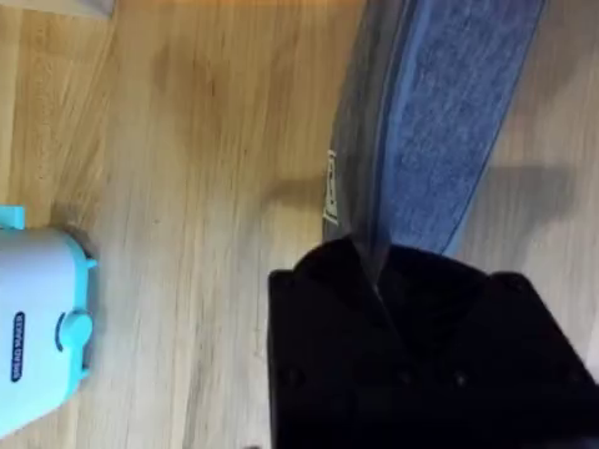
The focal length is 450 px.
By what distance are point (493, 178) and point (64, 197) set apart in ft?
0.992

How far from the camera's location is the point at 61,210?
1.124 ft

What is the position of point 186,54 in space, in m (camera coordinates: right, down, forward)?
(-0.079, -0.119, 0.314)

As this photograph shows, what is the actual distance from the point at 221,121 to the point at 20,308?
0.173 metres

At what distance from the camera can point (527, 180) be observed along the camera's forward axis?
26.5cm

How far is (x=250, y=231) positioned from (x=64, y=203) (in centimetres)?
15.7

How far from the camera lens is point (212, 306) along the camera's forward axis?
1.024 feet

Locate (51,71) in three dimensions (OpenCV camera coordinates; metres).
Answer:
(-0.195, -0.120, 0.343)

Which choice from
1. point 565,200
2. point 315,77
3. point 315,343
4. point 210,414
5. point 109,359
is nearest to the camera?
point 315,343

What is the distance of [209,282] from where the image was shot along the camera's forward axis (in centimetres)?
31.3

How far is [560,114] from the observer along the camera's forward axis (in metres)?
0.260

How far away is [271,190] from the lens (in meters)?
0.300

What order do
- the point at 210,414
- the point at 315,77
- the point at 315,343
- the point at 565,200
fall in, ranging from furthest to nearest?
the point at 210,414 → the point at 315,77 → the point at 565,200 → the point at 315,343

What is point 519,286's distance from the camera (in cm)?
13.7

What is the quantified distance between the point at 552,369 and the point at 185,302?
25.3cm

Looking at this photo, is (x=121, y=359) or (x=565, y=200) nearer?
(x=565, y=200)

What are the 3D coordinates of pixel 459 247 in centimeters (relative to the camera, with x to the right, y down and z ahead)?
(9.3, 1.4, 27.4)

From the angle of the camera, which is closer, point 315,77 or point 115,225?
point 315,77

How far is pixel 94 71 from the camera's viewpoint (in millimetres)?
333

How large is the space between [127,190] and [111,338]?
114 mm

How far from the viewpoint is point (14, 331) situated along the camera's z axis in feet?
0.843

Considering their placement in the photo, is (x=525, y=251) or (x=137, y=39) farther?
(x=137, y=39)

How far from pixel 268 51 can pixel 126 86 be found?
0.365 ft
